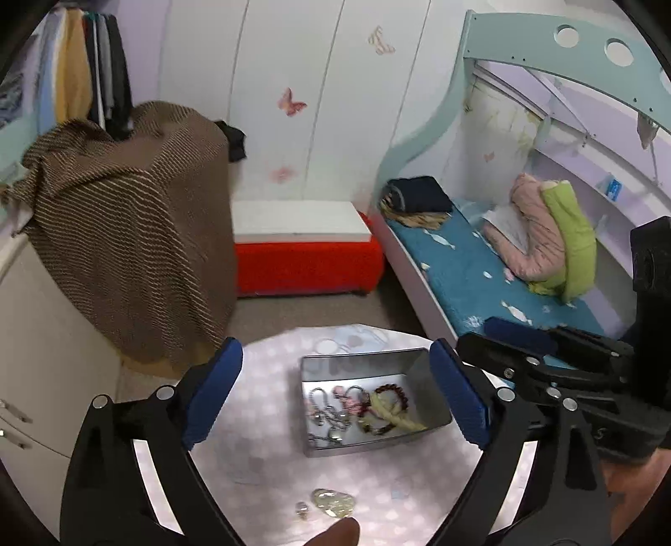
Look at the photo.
distance from camera to the blue cover located at <470, 269> (metres) = 1.03
larger camera distance the brown cloth located at <134, 235> or the grey metal tin located at <424, 378> = brown cloth
depth at the pink checked cloth located at <260, 441> (metres) = 0.22
the blue cover located at <470, 269>–the pink checked cloth located at <260, 441> distance (metres) = 1.07
distance camera to the spot at pixel <284, 317> (metres) = 1.20
the spot at pixel <493, 145> camera distance (metres) = 1.27
the spot at pixel <412, 484> depth (metres) = 0.20
